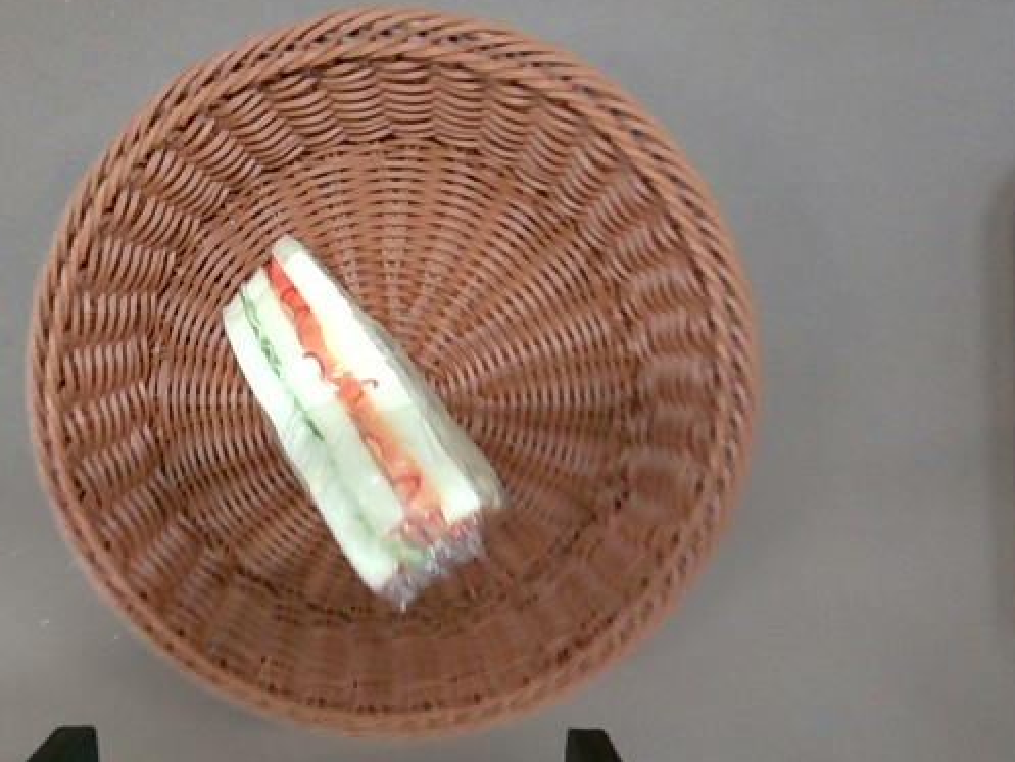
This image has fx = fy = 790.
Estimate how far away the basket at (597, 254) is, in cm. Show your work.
Actual span ≈ 28.8 cm
Edges: (27, 372), (754, 372)
Span in pixels = 754 - 27 = 727 px
Distance from the camera = focal length · actual span / span in pixels = 790 · 28.8 / 727 = 31.3 cm
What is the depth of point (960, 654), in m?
0.405
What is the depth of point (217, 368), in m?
0.353
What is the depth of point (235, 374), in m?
0.352
